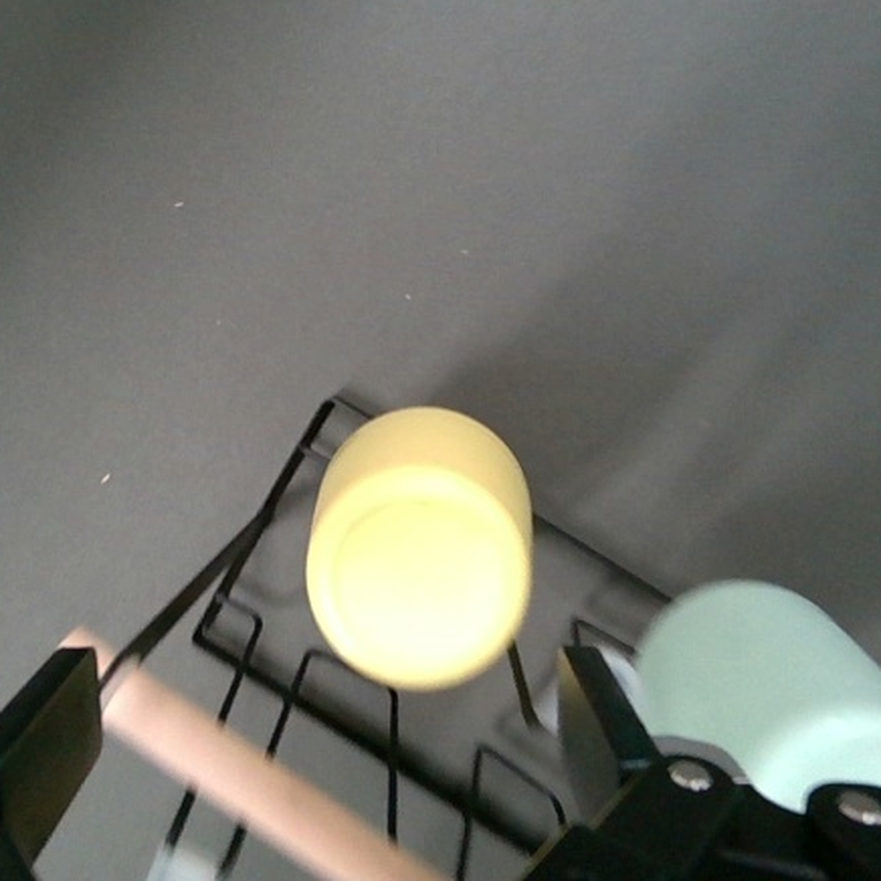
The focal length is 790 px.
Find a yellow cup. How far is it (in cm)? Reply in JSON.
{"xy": [419, 548], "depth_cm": 19.4}
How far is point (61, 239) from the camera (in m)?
0.355
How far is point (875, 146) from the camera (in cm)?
31.8
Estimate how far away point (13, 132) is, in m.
0.354
